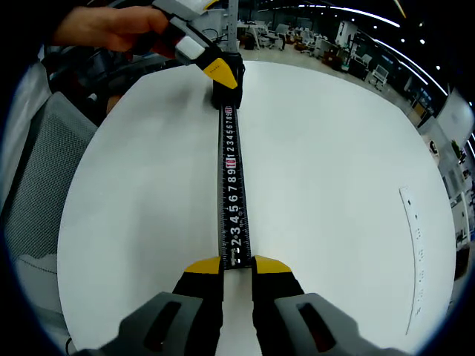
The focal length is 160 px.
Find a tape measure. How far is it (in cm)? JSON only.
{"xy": [234, 245], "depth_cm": 11.5}
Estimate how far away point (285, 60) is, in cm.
251.0
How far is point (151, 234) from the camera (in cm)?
13.3
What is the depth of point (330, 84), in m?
0.338
